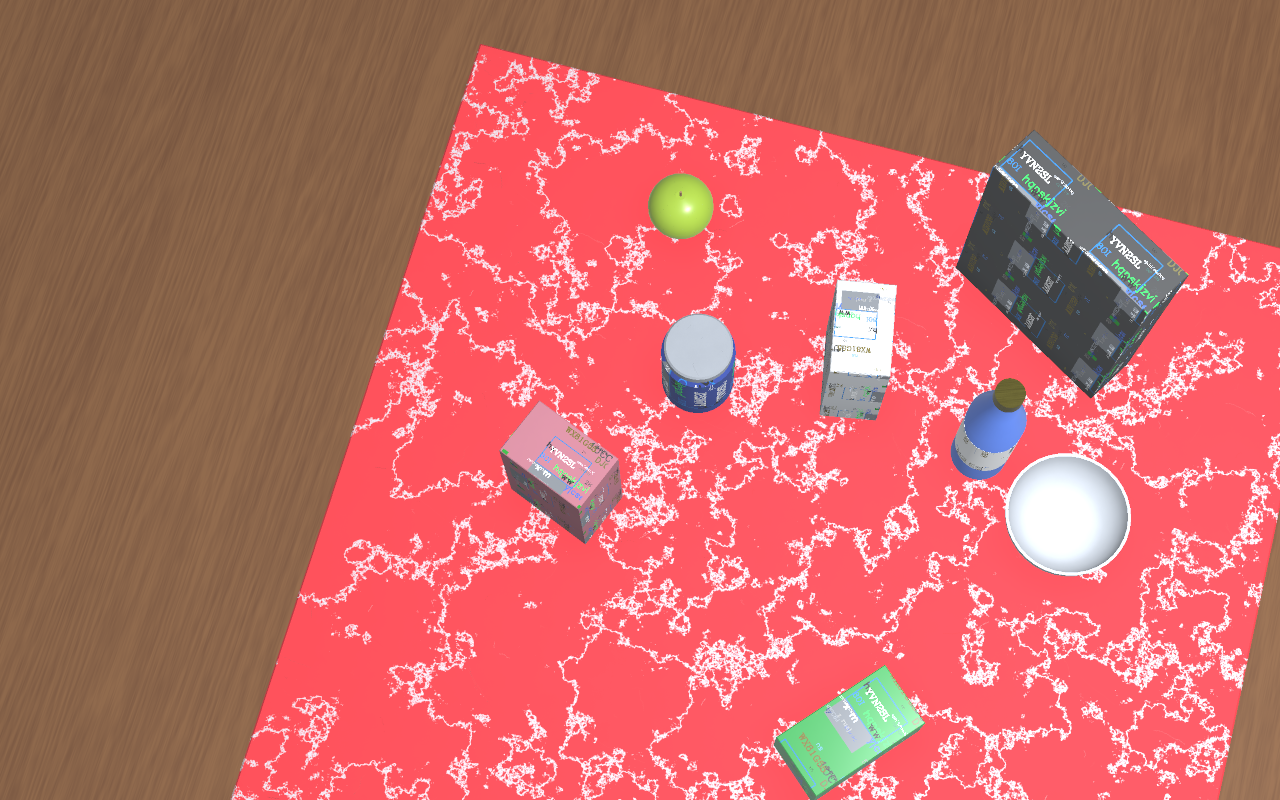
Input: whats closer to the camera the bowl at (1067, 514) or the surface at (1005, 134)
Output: the bowl at (1067, 514)
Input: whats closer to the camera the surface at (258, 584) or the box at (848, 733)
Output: the box at (848, 733)
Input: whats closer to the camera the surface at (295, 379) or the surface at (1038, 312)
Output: the surface at (1038, 312)
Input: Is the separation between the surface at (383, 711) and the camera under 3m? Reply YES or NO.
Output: YES
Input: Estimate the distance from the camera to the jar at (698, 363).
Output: 2.22m
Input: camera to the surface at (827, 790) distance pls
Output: 2.18m
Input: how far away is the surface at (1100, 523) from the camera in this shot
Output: 2.28m
